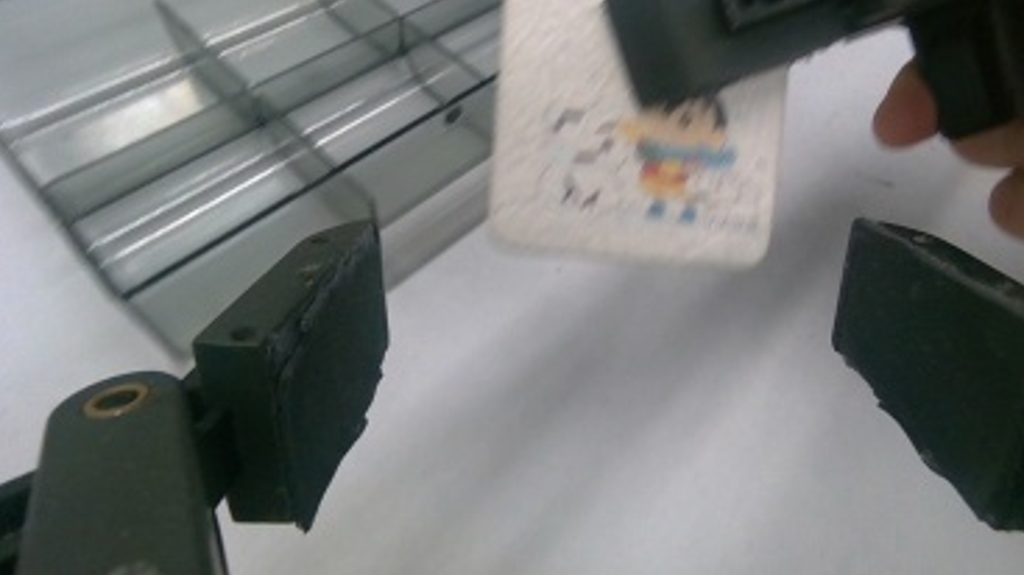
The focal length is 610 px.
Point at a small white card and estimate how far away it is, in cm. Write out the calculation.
Pixel: (629, 182)
Endpoints: (497, 100), (780, 131)
Span in pixels = √((780 − 497)² + (131 − 100)²) = 285 px
Actual span ≈ 5.4 cm
Distance from the camera = focal length × actual span ÷ span in pixels = 610 × 5.4 ÷ 285 = 11.6 cm
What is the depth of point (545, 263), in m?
0.19
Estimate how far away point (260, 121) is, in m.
0.20
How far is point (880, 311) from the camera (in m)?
0.09
